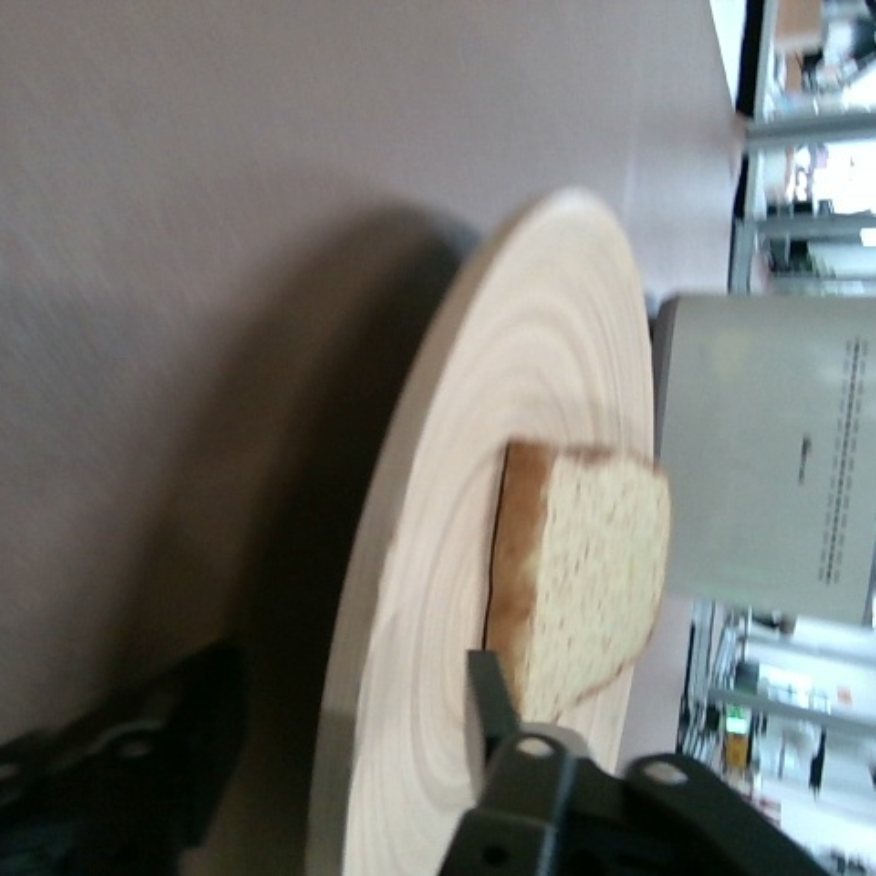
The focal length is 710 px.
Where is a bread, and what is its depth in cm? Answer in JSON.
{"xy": [583, 515], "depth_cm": 28.3}
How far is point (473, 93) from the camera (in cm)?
23.3
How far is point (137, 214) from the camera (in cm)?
12.0
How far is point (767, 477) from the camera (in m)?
0.515
